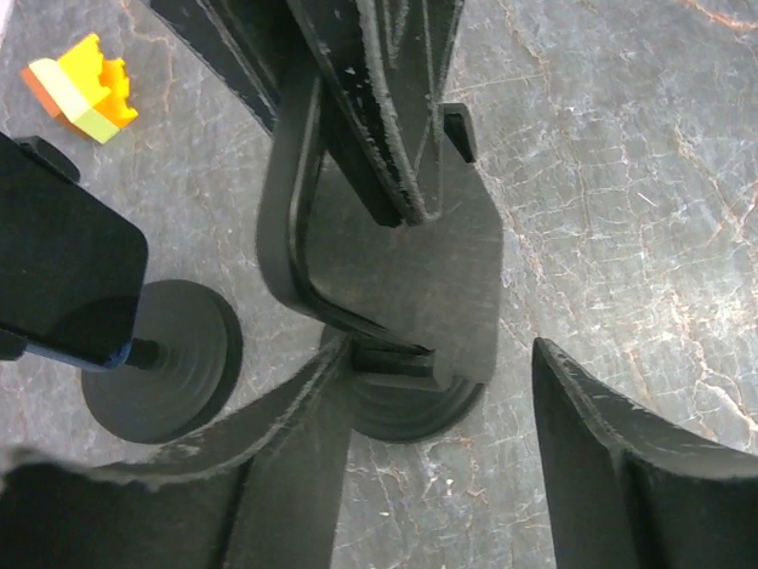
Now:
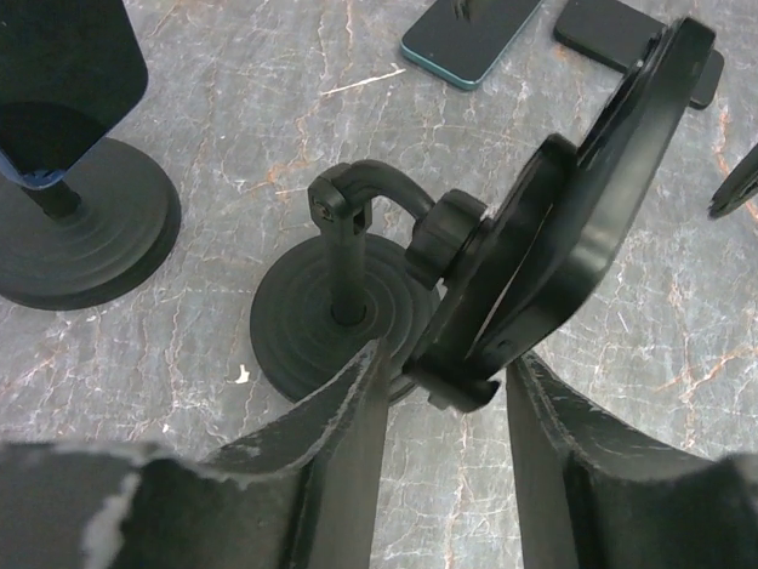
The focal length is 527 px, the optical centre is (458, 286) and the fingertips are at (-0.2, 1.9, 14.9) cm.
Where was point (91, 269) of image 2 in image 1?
[195, 392]
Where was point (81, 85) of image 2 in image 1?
[99, 274]
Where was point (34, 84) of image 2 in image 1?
[68, 297]
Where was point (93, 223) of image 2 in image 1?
[176, 356]
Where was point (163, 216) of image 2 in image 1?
[222, 321]
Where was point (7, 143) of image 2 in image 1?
[79, 350]
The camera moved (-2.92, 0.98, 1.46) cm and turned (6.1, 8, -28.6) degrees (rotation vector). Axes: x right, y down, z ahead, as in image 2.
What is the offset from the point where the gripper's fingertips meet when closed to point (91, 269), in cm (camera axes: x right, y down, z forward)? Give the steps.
In image 1: (195, 392)
Lens distortion: small
Corrected for the turn = (195, 392) rotated by (-6.1, -8, 28.6) degrees = (58, 287)
Disparity in x = 58 - 91 = -33 px
Pixels from centre = 58 - 458 = -400 px
Depth = (focal length · move right - pixels from centre · move ahead) / disparity = (527 · (-2.92) - (-400) · 1.46) / (-33) = (-1538.84 - (-584)) / (-33) = -954.84 / (-33) = 28.9 cm
Right of the camera ≈ -20.3 cm
Down from the camera ≈ -0.9 cm
From the fingertips = (right, down, depth) - fingertips = (-20.3, -0.9, 28.9) - (-0.2, 1.9, 14.9) = (-20.1, -2.8, 14.0) cm
If I closed now, would that point be between the fingertips? no
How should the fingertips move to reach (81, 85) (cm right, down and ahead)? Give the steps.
In image 1: (99, 274)
Lens distortion: small
Corrected for the turn = (99, 274) rotated by (-6.1, -8, 28.6) degrees = (32, 124)
Disparity in x = 32 - 81 = -49 px
Pixels from centre = 32 - 458 = -426 px
Depth = (focal length · move right - pixels from centre · move ahead) / disparity = (527 · (-2.92) - (-426) · 1.46) / (-49) = (-1538.84 - (-621.96)) / (-49) = -916.88 / (-49) = 18.7 cm
Right of the camera ≈ -13.6 cm
Down from the camera ≈ -7.2 cm
From the fingertips = (right, down, depth) - fingertips = (-13.6, -7.2, 18.7) - (-0.2, 1.9, 14.9) = (-13.4, -9.1, 3.8) cm
If I closed now, would that point be between the fingertips? no
